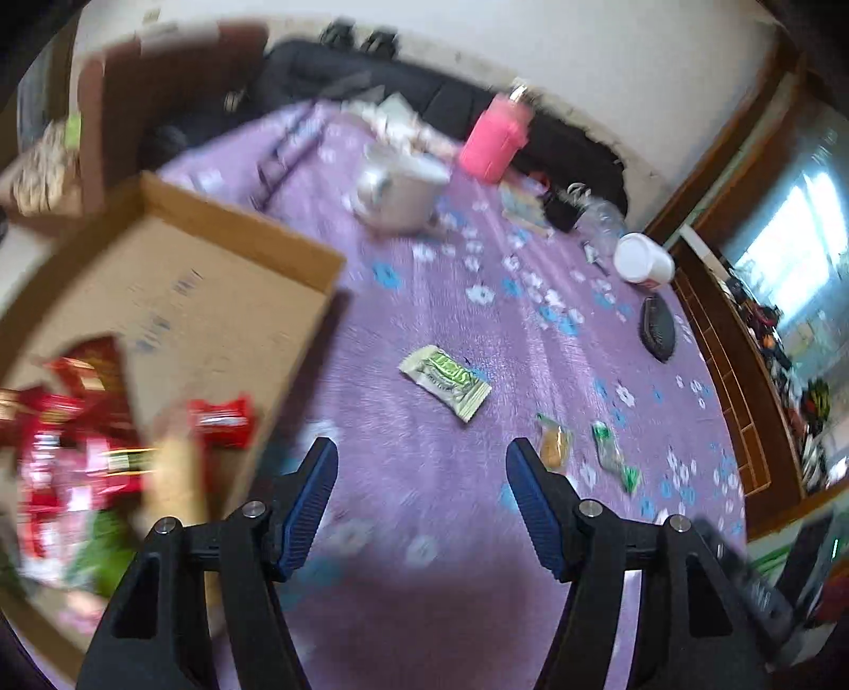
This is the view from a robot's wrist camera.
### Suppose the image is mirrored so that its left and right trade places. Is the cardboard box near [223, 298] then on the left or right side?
Right.

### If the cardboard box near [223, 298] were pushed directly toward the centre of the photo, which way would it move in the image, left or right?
Right.

